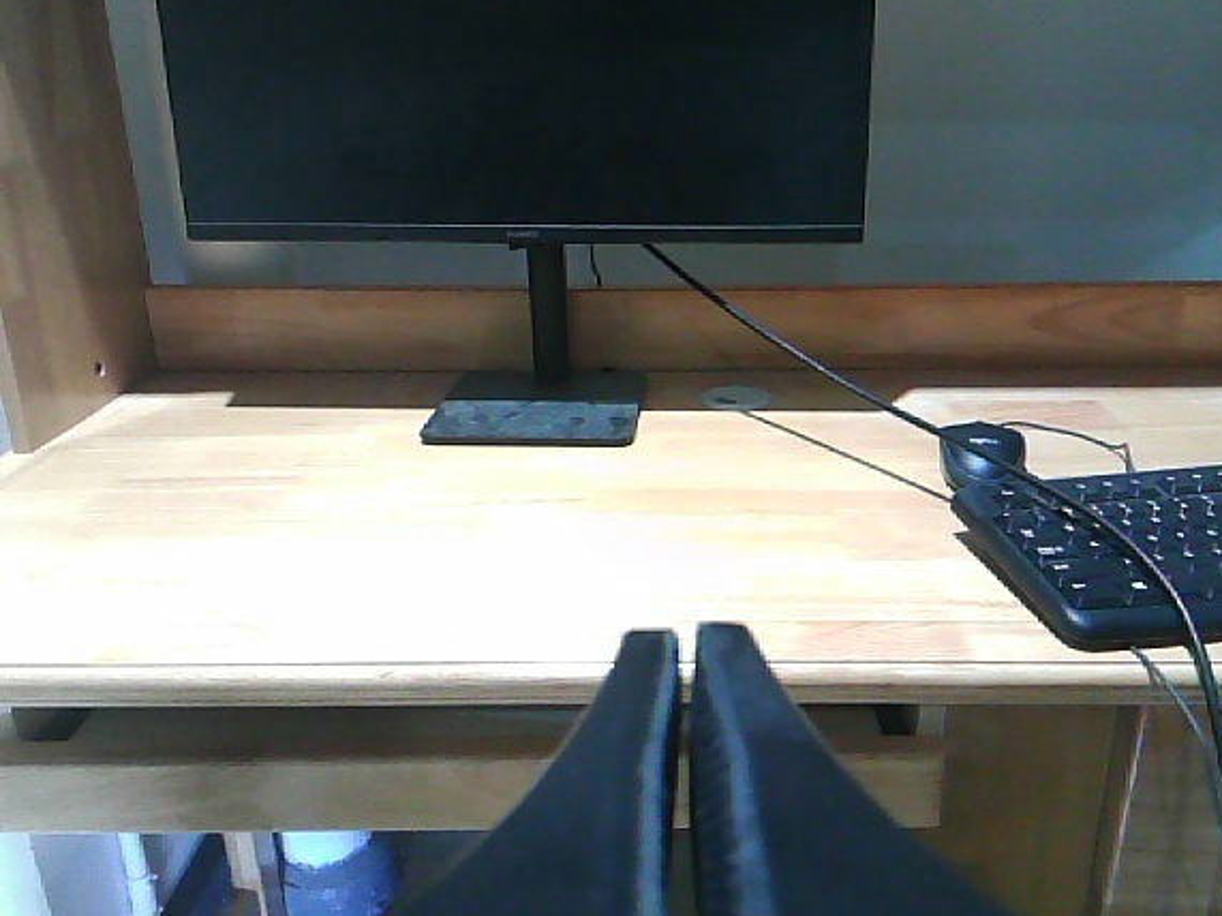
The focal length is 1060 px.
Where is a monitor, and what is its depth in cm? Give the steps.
Pixel: (516, 99)
Opposite edges: (180, 202), (863, 202)
Apparent size = 863 − 180 = 683 px
True size ≈ 53.6 cm
Depth = focal length × true size ÷ apparent size = 1060 × 53.6 ÷ 683 = 83.2 cm
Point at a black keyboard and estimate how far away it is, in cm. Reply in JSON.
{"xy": [1199, 548], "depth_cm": 62.6}
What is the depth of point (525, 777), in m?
0.59
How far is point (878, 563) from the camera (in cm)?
67.1
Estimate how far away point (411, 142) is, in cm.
82.9
